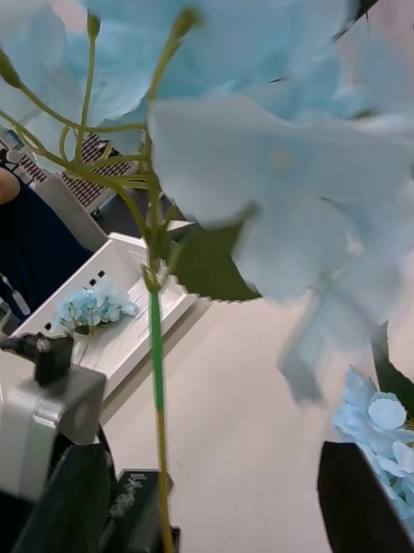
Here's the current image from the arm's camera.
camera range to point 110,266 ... 78.4 cm
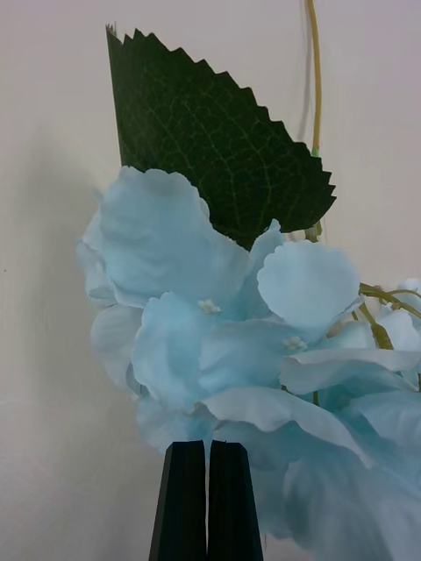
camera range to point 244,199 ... 10.2 cm
